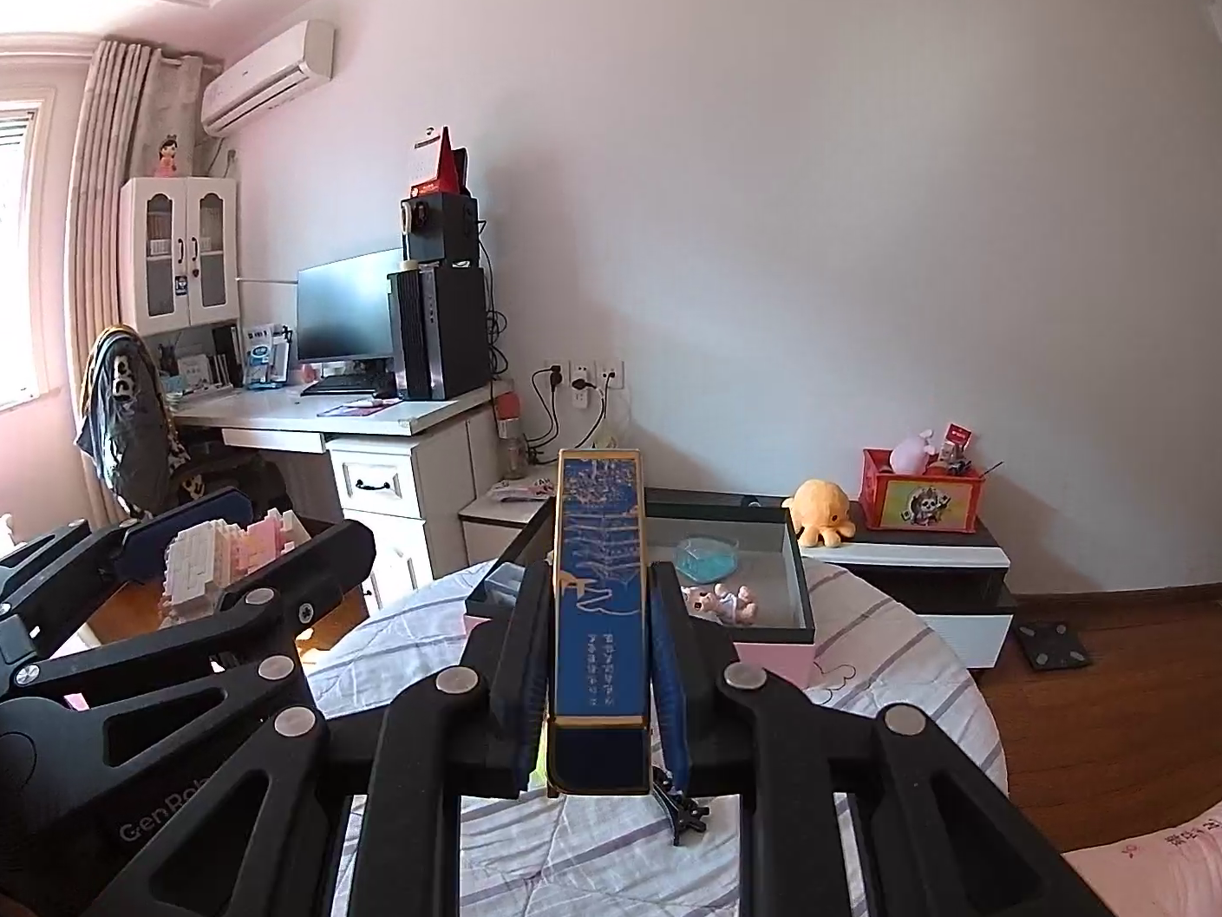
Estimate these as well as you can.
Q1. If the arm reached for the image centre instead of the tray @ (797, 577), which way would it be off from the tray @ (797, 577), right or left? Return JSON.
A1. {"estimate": "left"}

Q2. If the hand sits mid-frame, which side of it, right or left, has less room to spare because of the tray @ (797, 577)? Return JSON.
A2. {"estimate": "right"}

